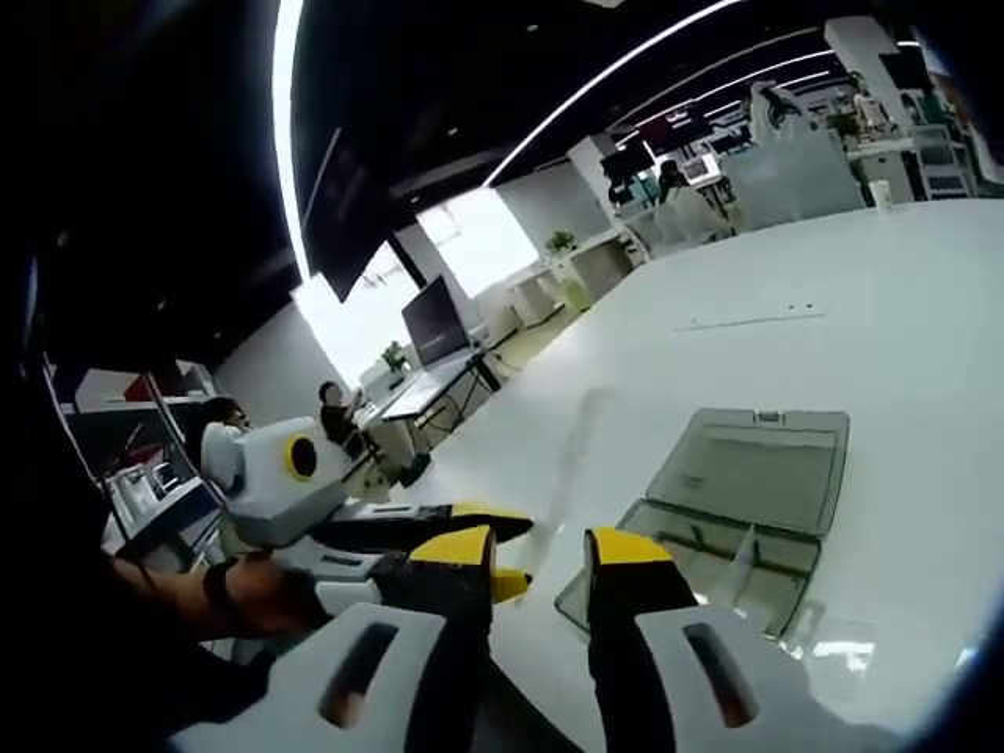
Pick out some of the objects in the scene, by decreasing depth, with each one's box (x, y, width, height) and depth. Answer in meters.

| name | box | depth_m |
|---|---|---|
| white desk | [508, 262, 52, 66] | 4.632 |
| green potted plant | [546, 231, 30, 25] | 4.366 |
| white desk | [549, 226, 86, 78] | 4.005 |
| black monitor | [709, 126, 42, 29] | 3.484 |
| black monitor | [601, 136, 53, 49] | 3.269 |
| green potted plant | [381, 340, 25, 33] | 2.671 |
| white chair | [623, 202, 77, 57] | 2.087 |
| black monitor | [653, 105, 61, 49] | 1.949 |
| white chair | [664, 187, 67, 58] | 1.899 |
| black monitor | [403, 276, 66, 90] | 0.984 |
| white desk | [353, 350, 147, 116] | 0.936 |
| black wall-mounted television | [301, 138, 105, 163] | 0.733 |

